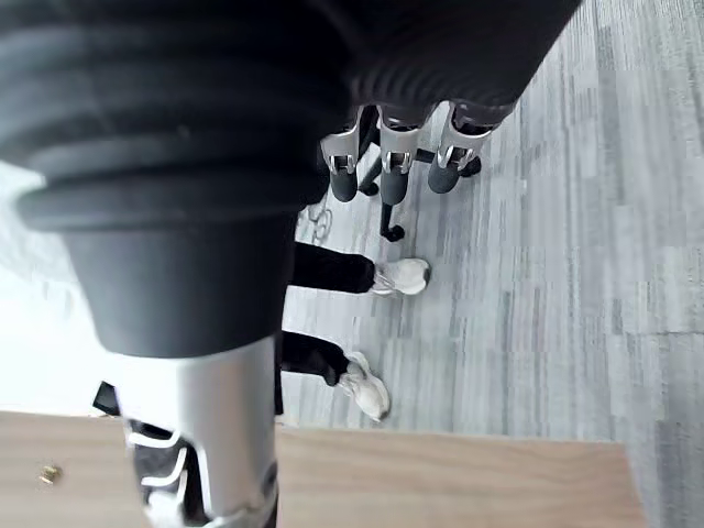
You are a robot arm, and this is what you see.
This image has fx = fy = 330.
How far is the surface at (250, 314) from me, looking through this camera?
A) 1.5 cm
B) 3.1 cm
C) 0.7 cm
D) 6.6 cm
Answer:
D
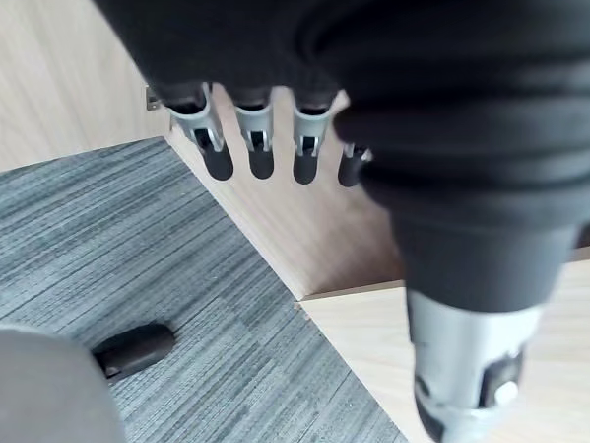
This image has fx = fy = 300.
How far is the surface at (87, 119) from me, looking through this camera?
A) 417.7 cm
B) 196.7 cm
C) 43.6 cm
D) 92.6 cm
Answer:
C
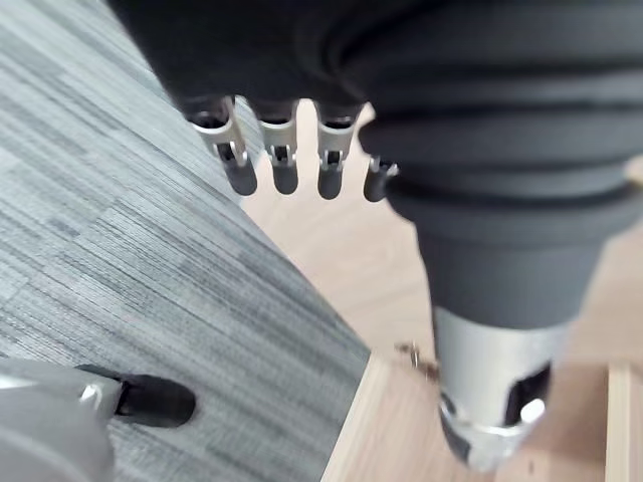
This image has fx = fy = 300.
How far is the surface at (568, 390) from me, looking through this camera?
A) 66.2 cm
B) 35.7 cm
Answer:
B
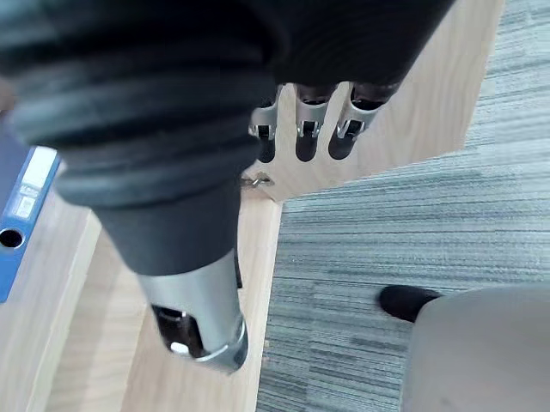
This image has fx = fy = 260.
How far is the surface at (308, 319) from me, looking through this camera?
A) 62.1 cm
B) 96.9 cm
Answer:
A
